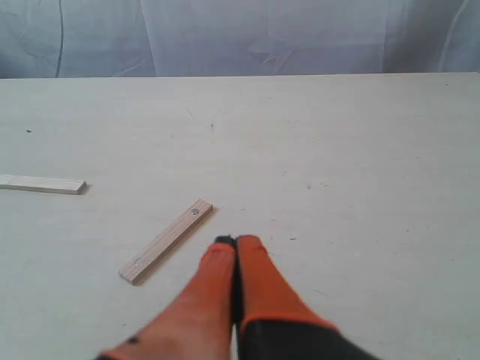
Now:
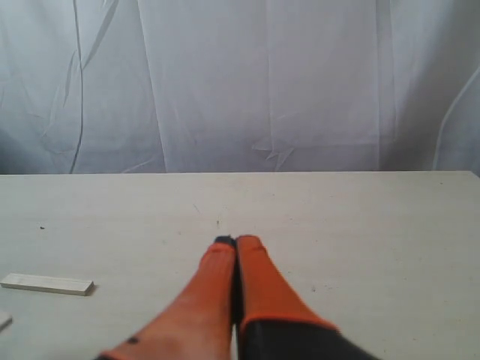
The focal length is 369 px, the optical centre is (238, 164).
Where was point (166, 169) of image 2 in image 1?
[157, 73]
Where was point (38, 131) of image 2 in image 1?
[16, 32]
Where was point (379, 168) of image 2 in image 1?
[383, 68]
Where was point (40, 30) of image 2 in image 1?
out of view
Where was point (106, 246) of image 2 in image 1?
[97, 148]
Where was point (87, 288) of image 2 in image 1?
[79, 187]
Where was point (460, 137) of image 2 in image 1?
[471, 36]
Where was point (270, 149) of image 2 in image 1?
[267, 51]
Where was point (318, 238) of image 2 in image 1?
[315, 139]
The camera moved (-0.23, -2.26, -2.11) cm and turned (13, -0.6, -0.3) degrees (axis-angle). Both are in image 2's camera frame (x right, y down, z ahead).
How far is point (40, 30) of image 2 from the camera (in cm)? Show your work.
In image 1: out of view, so can't triangulate
Estimated depth ≈ 80.6 cm
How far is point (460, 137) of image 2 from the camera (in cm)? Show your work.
In image 1: (471, 36)
Lens distortion: small
Corrected for the turn = (471, 36) rotated by (-13, 0.6, 0.3) degrees = (465, 125)
Parallax in y = 125 − 137 = -12 px
Pixels from centre = 125 − 164 = -39 px
Depth = (focal length × move down − pixels from centre × move ahead) ÷ parallax = (369 × (-2.26) − (-39) × (-2.11)) ÷ (-12) = (-833.94 − 82.29) ÷ (-12) = -916.23 ÷ (-12) = 76.4 cm
